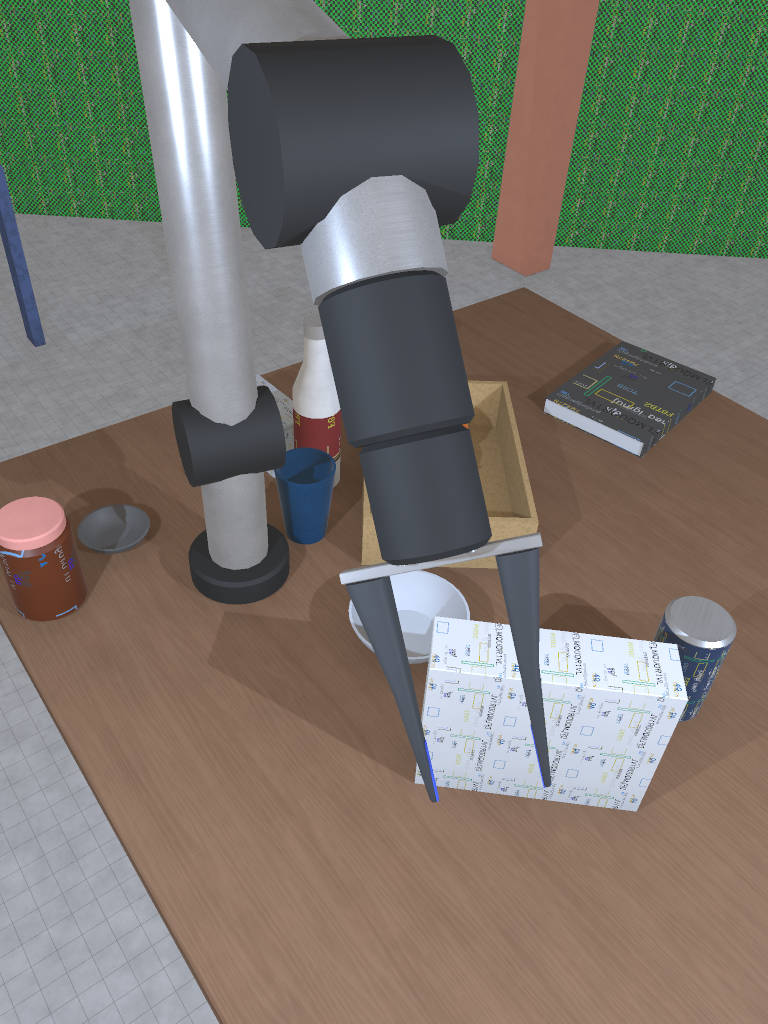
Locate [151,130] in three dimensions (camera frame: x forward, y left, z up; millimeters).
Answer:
(681, 189, 310)

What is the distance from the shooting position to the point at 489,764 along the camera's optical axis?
2.456 feet

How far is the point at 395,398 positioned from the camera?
379 mm

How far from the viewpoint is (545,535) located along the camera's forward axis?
3.459ft

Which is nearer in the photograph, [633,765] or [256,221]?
[256,221]

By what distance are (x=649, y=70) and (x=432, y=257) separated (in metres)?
3.817

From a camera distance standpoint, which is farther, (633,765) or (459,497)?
(633,765)

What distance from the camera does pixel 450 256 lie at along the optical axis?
3.947 meters

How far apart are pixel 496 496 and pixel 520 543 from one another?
707 mm

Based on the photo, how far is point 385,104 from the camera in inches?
14.27

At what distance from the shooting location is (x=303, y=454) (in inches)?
39.51

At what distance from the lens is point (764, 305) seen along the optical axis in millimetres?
3709

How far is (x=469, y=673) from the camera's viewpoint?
67.1 cm

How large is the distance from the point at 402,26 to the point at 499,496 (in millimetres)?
3133

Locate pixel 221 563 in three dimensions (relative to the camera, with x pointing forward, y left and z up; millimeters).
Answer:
(932, 181, -57)

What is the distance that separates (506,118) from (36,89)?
6.851 ft

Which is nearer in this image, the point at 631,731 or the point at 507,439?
the point at 631,731
